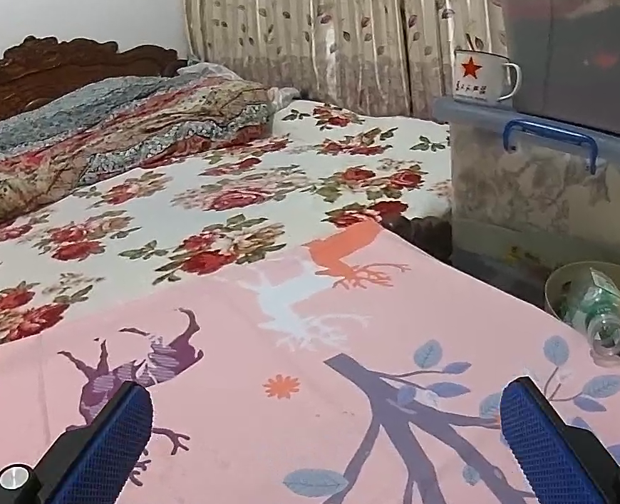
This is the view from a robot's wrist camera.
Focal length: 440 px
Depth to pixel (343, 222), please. It's about 0.866 meters away.
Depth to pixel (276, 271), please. It's about 0.609 meters away.
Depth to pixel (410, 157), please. It's about 1.216 meters away.
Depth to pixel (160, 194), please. It's about 1.185 meters away.
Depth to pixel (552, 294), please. It's about 0.519 meters away.
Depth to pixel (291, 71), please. It's about 1.850 meters away.
